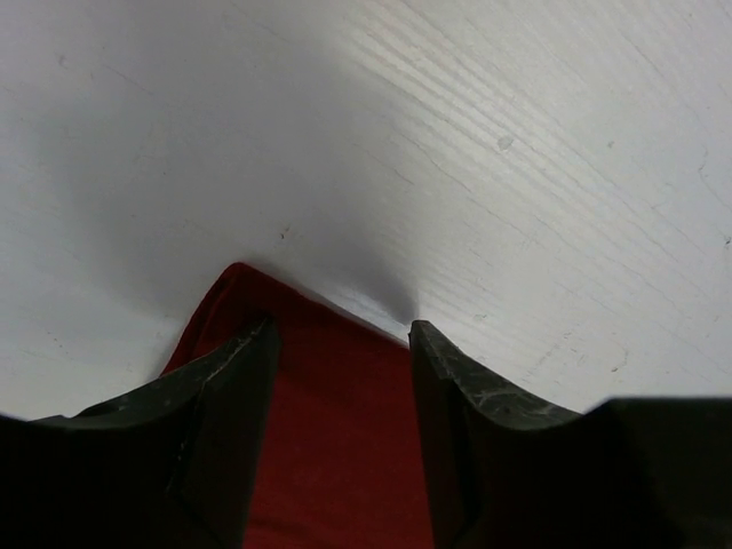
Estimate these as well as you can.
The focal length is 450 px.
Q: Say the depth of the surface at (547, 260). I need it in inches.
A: 5.8 inches
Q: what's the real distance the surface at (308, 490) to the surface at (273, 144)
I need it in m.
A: 0.138 metres
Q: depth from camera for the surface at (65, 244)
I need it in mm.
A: 130 millimetres
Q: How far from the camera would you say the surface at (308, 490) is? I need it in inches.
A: 7.2 inches
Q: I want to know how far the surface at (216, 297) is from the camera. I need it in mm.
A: 143 millimetres
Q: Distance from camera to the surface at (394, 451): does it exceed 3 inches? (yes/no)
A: yes
